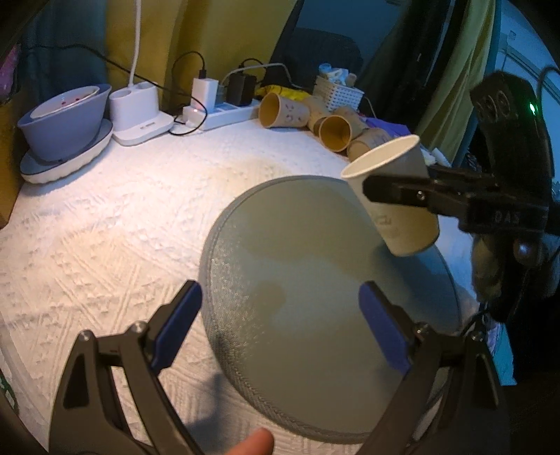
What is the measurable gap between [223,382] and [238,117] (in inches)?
16.01

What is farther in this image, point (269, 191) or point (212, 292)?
point (269, 191)

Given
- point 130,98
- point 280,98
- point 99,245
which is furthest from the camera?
point 280,98

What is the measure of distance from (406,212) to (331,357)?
118 mm

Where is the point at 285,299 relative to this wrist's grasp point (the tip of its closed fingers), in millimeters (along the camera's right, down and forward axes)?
(5, 21, 29)

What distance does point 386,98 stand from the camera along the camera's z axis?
892 mm

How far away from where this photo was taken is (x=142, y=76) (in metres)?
0.236

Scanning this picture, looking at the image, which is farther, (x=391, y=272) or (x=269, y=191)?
(x=269, y=191)

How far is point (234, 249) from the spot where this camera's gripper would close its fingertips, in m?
0.063

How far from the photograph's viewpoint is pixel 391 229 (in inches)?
5.82

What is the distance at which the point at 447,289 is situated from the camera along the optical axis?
0.208m

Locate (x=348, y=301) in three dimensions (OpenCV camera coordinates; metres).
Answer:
(0.060, 0.065, 0.170)

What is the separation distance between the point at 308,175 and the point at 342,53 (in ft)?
2.010

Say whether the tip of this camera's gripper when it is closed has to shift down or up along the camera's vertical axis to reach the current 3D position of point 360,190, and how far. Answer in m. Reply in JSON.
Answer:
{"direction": "up", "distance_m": 0.060}

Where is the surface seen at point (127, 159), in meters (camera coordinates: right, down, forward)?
(-0.202, -0.090, 0.225)

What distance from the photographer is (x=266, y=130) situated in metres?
0.382

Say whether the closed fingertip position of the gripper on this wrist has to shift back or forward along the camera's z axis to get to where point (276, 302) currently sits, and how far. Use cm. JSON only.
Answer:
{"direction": "forward", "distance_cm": 2.5}

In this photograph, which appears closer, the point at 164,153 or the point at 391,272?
the point at 391,272

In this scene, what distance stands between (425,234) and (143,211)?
9.79 inches

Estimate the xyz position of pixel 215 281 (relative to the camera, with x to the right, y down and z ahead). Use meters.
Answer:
(-0.048, 0.042, 0.154)

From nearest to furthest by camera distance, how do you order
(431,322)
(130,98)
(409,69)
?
(431,322), (130,98), (409,69)

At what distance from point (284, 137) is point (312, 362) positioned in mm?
356

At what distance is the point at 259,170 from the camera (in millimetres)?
276

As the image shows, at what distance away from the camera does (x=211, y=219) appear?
7.76 inches

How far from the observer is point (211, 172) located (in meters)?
0.247

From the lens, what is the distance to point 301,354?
131 millimetres
